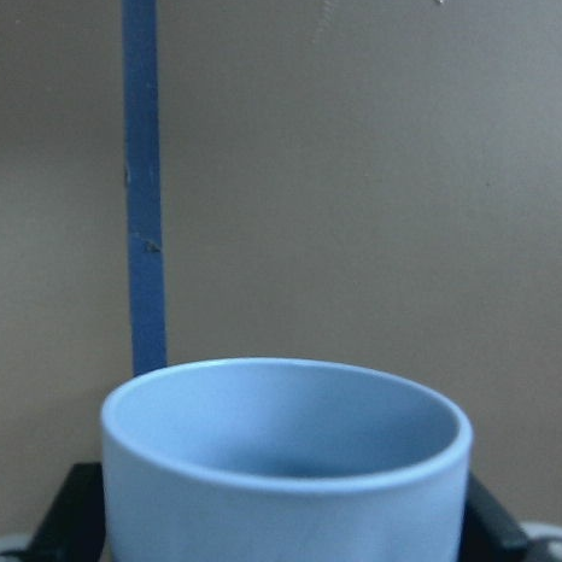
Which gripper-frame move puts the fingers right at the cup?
Left by 0.6 cm / up by 0.5 cm / back by 0.1 cm.
